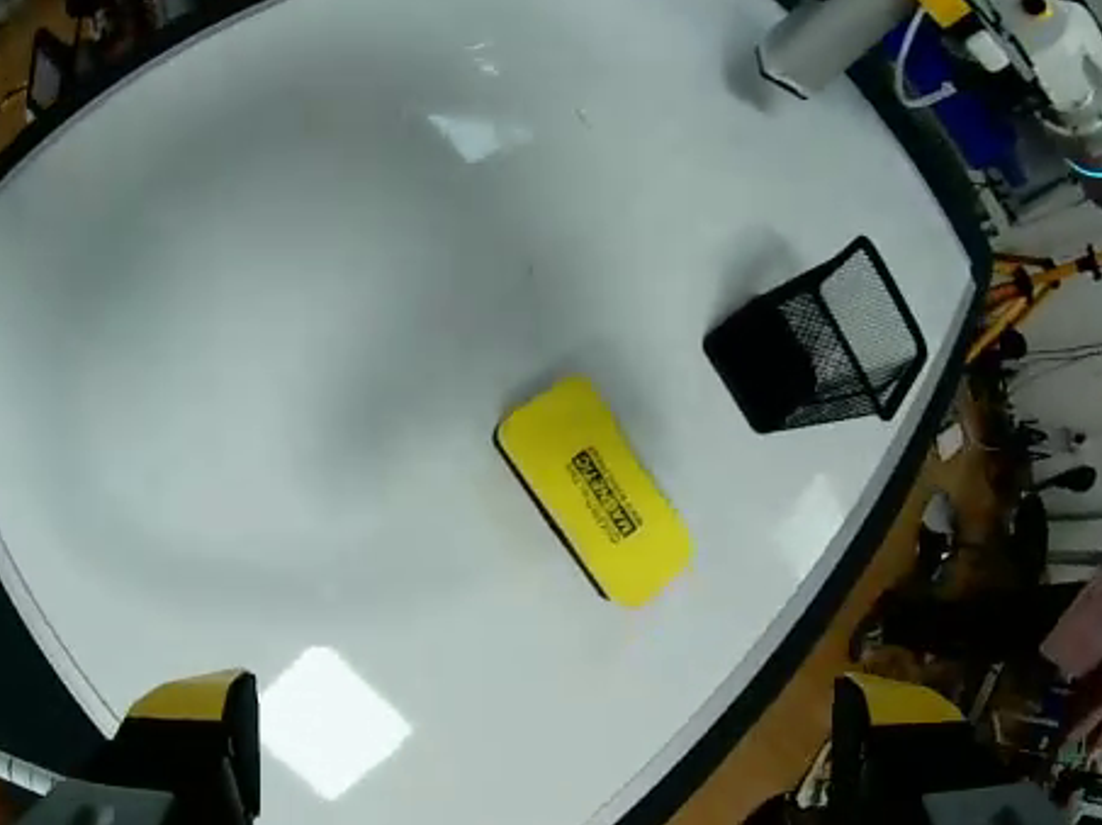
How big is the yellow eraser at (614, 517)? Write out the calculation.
Physical size ~ 11.0 cm
Edge pixels: (533, 399), (663, 588)
Size in pixels = sqrt((663 - 533)**2 + (588 - 399)**2) = 229 px
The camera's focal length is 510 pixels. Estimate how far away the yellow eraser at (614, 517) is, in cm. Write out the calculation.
Depth = focal length * physical size / size in pixels = 510 * 11.0 / 229 = 24.5 cm
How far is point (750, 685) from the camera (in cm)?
28.4
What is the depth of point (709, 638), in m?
0.277
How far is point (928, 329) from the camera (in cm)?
38.4
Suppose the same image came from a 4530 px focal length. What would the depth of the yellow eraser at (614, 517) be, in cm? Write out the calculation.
Depth = focal length * physical size / size in pixels = 4530 * 11.0 / 229 = 217.6 cm
